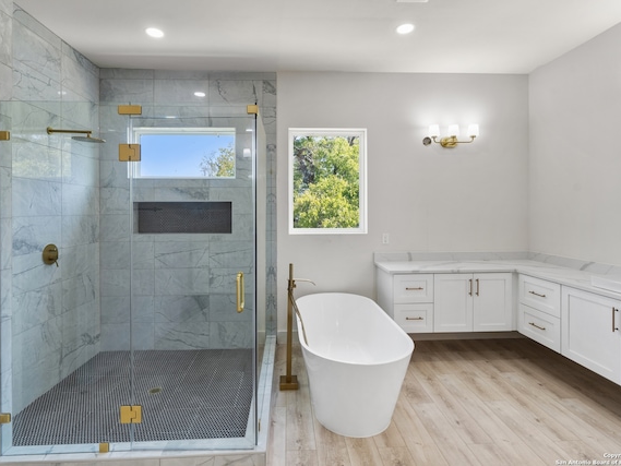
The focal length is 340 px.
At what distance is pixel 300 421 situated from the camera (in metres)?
2.09

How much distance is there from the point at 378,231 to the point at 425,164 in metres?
0.82

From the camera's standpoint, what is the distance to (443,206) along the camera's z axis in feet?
11.3

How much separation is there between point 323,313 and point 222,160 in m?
1.79

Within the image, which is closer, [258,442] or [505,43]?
[258,442]

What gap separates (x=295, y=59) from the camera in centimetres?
301

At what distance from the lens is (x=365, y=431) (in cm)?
195

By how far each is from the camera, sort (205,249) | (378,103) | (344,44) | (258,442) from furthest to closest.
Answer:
(378,103) > (344,44) > (205,249) > (258,442)

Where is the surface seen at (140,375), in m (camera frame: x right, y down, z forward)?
(-0.94, 0.79, 1.87)

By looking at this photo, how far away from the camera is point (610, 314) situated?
214 centimetres

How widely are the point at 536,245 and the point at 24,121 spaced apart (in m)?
4.15

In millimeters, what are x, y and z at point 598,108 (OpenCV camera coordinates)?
(2237, -968, 2741)

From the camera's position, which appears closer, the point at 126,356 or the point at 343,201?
the point at 126,356

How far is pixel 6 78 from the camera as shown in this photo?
1.75 m

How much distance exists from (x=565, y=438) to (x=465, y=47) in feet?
9.27

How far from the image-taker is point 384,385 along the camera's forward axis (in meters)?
1.87

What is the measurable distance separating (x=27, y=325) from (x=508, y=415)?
2.89m

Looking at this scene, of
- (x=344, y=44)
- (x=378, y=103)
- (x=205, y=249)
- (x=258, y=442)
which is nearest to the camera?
(x=258, y=442)

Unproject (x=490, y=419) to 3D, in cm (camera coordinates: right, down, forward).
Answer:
(110, 114, 214)

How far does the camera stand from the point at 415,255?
341 centimetres

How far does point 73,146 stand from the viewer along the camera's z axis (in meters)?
1.98

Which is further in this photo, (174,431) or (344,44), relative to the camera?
(344,44)

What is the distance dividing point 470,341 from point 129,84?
13.5ft
